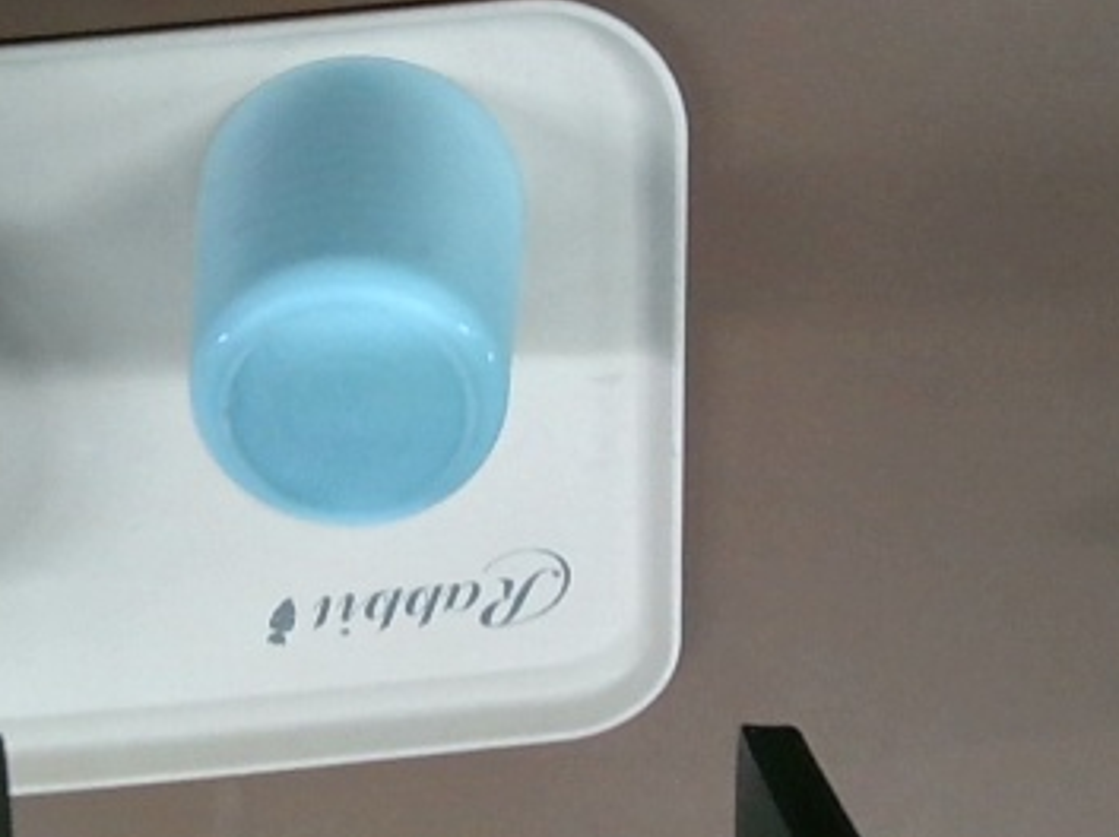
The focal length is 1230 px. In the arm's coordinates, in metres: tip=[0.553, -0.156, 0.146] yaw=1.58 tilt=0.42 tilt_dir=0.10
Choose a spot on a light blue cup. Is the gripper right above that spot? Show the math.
Light blue cup: at (359, 182)
Spot straight below the gripper: (381, 516)
Error right in the image ≈ -0.002 m
Error up in the image ≈ 0.045 m
Image right, in the arm's axes = (cos(yaw), sin(yaw)) = (cos(1.58), sin(1.58)) = (-0.009, 1.000)
Image up, in the arm's axes = (-sin(yaw), cos(yaw)) = (-1.000, -0.009)
Move = error right × image right + error up × image up = -0.002 × (-0.009, 1.000) + 0.045 × (-1.000, -0.009) = (-0.045, -0.002) m
New position = tip + move = (0.553, -0.156) + (-0.045, -0.002) = (0.508, -0.158) m
Distance to move = √((-0.045)² + (-0.002)²) = 0.045 m
Lined up (within 0.02 m)? 0.045 ≥ 0.02, so no
